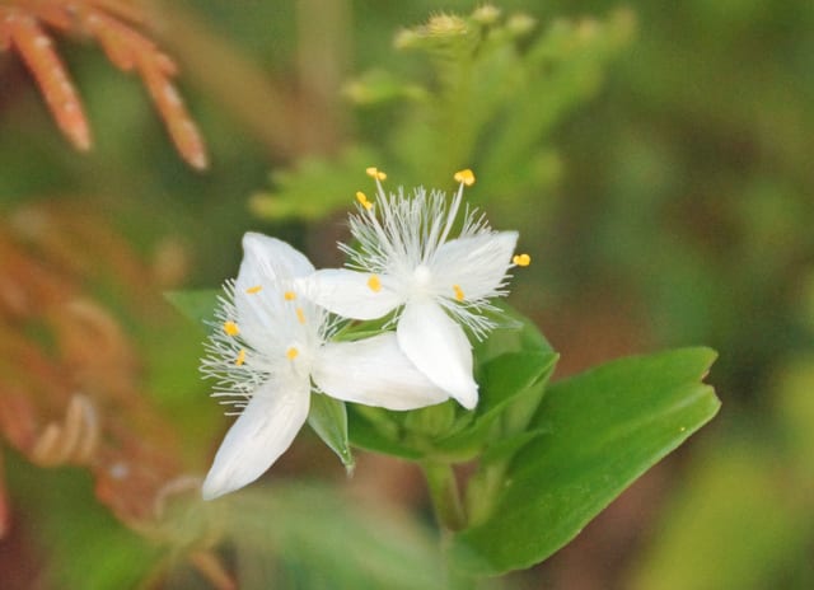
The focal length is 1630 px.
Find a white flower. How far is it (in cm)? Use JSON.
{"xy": [290, 363], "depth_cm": 10.9}
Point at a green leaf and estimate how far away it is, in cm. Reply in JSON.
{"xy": [588, 455], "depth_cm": 11.1}
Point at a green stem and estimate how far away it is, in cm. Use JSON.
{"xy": [445, 495], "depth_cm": 11.7}
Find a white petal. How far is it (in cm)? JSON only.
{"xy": [374, 374], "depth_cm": 10.5}
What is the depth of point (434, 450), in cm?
11.2
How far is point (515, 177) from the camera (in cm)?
14.6
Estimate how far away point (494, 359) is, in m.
0.111
